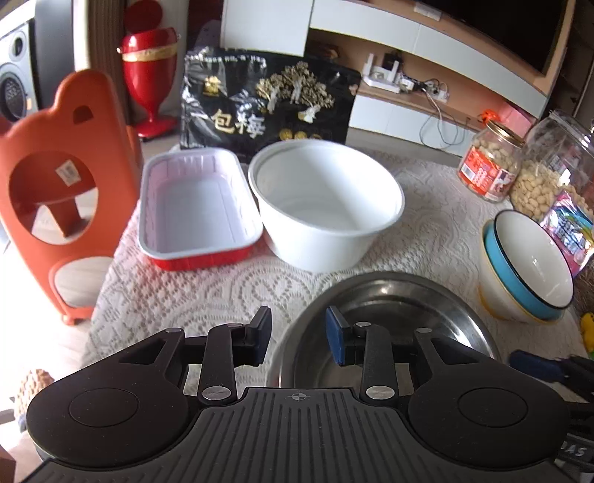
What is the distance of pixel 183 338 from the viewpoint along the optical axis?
90 millimetres

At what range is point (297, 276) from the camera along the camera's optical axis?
266 mm

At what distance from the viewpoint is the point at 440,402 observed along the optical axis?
51 millimetres

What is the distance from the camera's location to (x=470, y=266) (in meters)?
0.318

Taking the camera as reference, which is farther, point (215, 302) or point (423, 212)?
point (423, 212)

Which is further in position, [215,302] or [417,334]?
[215,302]

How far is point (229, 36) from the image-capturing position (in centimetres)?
112.3

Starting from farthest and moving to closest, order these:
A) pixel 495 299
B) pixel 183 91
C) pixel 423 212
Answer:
pixel 423 212
pixel 183 91
pixel 495 299

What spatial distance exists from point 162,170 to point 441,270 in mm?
370

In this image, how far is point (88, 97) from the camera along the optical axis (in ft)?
0.930

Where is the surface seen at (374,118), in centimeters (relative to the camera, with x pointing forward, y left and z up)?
(149.5, -45.7, 75.3)

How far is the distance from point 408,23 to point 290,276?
5.080ft

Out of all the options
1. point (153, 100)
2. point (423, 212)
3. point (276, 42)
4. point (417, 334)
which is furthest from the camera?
point (276, 42)

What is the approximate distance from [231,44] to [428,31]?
1079mm

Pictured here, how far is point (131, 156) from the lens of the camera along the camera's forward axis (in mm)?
439

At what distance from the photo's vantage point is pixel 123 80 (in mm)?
977

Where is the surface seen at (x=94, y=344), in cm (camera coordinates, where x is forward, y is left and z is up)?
(17.8, 17.2, -8.5)

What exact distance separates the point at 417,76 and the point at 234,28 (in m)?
1.238

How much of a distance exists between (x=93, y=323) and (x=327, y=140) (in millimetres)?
340

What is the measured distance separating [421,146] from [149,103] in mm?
1607

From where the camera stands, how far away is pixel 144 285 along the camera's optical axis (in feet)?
0.743

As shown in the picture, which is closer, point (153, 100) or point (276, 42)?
point (153, 100)

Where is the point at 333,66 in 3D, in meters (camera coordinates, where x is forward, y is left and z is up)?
(0.292, -0.045, 0.221)
